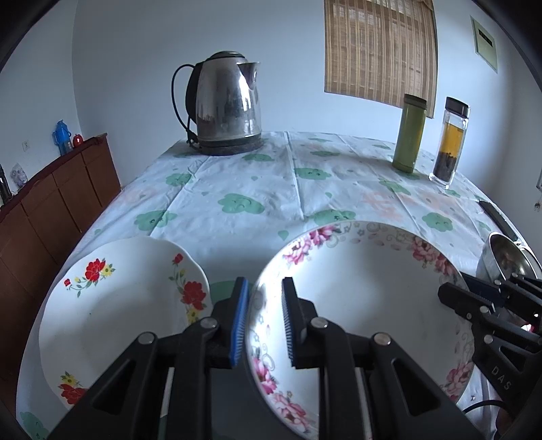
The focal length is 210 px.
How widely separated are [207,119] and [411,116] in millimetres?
458

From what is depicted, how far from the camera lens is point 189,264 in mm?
155

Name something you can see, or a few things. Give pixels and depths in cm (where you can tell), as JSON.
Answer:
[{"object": "green flask", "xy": [408, 134], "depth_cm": 34.2}, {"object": "wooden sideboard", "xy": [51, 203]}, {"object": "steel kettle", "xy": [225, 105], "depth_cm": 38.5}, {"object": "bamboo blind", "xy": [379, 51]}, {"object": "table", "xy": [237, 176], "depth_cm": 33.9}]

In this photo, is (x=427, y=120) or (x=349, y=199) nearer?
(x=349, y=199)

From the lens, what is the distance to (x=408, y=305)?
137mm

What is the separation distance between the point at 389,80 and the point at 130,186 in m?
2.016

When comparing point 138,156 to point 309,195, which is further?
point 138,156

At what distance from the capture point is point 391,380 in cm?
4.3

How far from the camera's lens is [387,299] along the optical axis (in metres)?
0.146

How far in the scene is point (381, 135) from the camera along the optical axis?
1513 mm

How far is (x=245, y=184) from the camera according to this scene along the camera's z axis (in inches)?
12.45

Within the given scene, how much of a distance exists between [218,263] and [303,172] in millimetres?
233

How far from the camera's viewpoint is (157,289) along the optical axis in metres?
0.160

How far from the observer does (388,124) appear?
1441 millimetres

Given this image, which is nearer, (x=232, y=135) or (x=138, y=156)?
(x=232, y=135)

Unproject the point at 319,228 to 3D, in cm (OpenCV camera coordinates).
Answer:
(4.4, -0.3, 16.3)

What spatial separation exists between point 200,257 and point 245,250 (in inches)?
1.79

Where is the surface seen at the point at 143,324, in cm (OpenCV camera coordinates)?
(-10.1, 7.7, 13.8)
